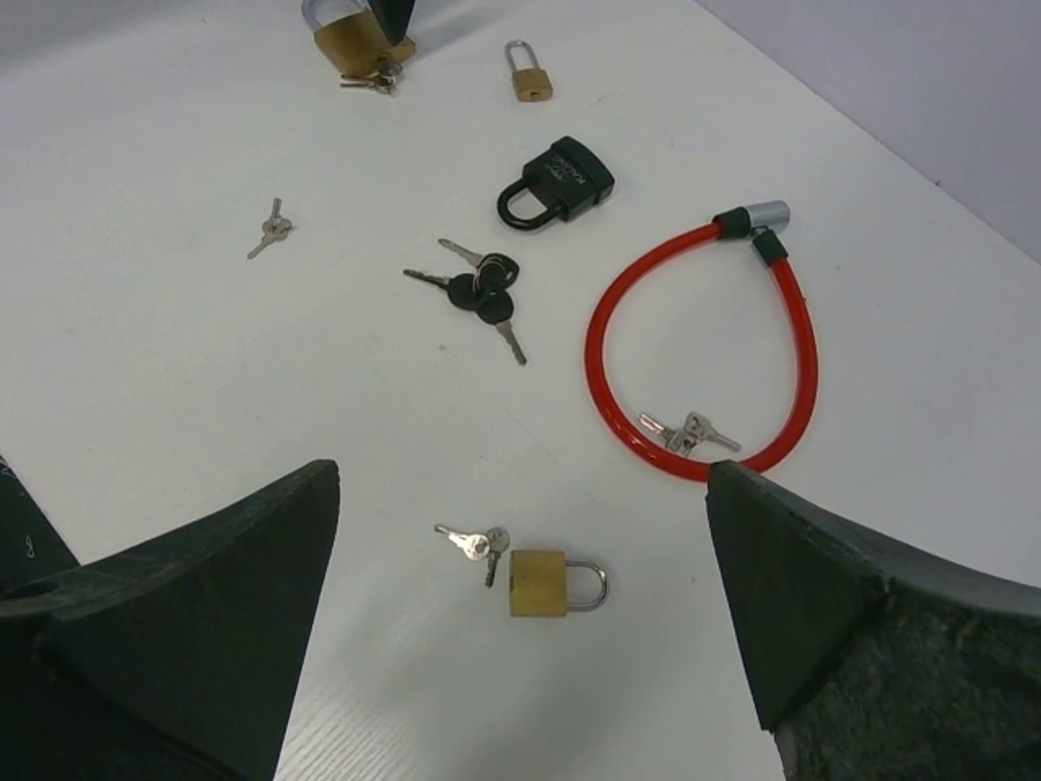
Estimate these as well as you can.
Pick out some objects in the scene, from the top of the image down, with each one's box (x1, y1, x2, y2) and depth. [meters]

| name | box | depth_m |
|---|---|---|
| brass padlock | [506, 41, 553, 103] | 0.532 |
| small silver key | [340, 72, 397, 96] | 0.517 |
| black padlock | [498, 137, 615, 231] | 0.472 |
| small silver key | [247, 199, 293, 259] | 0.444 |
| red cable lock | [584, 202, 818, 482] | 0.492 |
| black-headed key | [439, 238, 520, 290] | 0.447 |
| black-headed key | [403, 270, 486, 312] | 0.436 |
| black-headed key | [477, 290, 527, 366] | 0.438 |
| small silver key | [434, 524, 490, 561] | 0.373 |
| small silver key | [485, 527, 511, 589] | 0.377 |
| brass padlock | [509, 550, 610, 617] | 0.358 |

